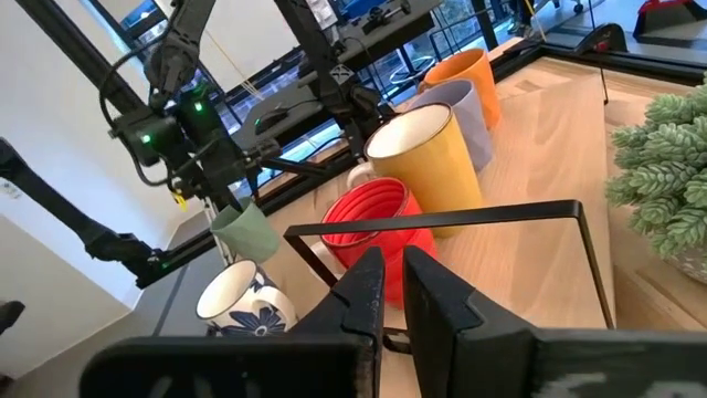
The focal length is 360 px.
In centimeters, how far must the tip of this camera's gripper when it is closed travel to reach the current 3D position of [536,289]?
22.8

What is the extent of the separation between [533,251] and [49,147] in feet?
11.610

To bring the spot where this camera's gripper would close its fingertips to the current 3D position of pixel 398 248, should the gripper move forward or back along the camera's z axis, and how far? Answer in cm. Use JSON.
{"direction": "forward", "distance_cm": 17.1}

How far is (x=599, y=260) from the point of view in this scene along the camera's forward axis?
27.8cm

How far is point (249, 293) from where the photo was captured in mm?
382

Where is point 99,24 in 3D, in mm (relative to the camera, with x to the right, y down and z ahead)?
(-2159, -1442, 2935)

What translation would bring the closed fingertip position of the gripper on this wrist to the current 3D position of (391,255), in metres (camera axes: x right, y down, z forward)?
(0.014, 0.026, 0.172)

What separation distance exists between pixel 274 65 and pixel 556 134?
9.843 ft

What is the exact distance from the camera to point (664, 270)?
29.0 cm

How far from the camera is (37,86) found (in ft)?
8.728

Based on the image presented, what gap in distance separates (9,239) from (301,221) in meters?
2.892

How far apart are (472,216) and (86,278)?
3.315 meters

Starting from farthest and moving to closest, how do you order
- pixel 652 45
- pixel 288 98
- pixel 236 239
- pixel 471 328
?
1. pixel 652 45
2. pixel 288 98
3. pixel 236 239
4. pixel 471 328

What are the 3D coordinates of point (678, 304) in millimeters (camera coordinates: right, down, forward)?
(240, 80, 268)

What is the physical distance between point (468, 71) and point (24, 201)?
3.199 metres

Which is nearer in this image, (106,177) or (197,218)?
(106,177)

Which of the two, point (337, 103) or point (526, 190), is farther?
point (337, 103)

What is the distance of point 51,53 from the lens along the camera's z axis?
2.611 m

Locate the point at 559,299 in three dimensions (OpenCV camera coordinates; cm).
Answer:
(15.1, 7.6, 27.1)

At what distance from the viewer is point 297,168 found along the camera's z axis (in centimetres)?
74.9

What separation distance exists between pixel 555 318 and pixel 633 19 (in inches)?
114.09

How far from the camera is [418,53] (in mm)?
3369

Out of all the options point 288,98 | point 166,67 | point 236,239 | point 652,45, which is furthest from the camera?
point 652,45

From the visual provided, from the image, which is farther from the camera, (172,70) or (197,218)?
(197,218)

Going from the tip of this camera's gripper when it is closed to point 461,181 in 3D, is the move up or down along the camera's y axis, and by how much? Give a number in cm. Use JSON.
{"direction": "up", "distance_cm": 3.5}

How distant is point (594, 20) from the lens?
2.563 metres

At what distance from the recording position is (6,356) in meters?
2.836
